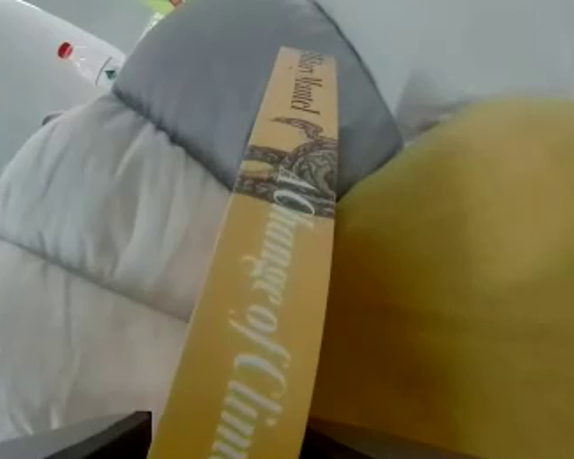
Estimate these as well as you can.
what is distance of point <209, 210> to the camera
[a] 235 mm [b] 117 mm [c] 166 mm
[a] 235 mm
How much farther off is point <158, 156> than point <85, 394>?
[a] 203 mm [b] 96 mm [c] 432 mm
[b] 96 mm
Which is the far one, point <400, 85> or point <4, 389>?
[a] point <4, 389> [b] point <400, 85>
[b] point <400, 85>
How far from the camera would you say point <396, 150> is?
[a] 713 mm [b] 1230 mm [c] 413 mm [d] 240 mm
[d] 240 mm
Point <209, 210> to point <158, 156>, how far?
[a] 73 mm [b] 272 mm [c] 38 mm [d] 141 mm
[a] 73 mm
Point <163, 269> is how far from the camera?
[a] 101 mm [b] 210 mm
[b] 210 mm
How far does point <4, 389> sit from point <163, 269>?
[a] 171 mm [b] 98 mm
[a] 171 mm
